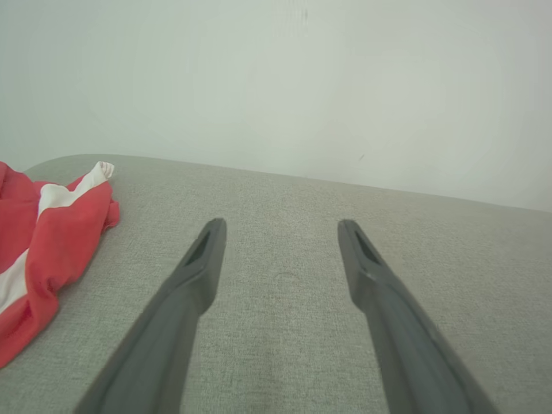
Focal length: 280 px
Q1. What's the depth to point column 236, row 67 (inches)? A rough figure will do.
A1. 22 in

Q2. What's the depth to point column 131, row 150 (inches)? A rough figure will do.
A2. 24 in

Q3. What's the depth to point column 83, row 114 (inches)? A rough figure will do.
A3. 23 in

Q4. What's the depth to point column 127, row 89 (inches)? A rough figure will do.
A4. 22 in

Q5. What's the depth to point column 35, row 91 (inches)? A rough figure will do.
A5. 21 in

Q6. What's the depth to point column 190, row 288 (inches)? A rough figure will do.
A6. 3 in

